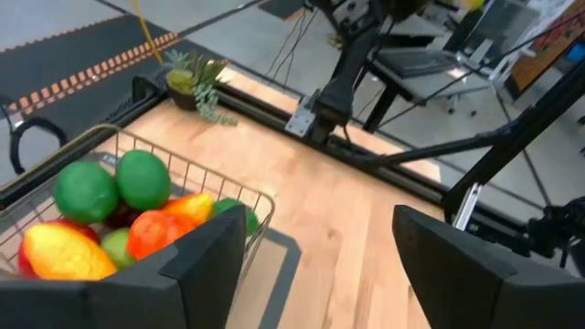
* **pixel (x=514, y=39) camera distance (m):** 2.88
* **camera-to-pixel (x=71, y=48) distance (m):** 2.00
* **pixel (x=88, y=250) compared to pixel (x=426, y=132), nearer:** pixel (x=88, y=250)
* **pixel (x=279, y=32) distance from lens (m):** 3.38
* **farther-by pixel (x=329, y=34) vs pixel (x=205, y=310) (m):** 3.79
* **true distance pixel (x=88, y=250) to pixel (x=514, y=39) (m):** 3.75
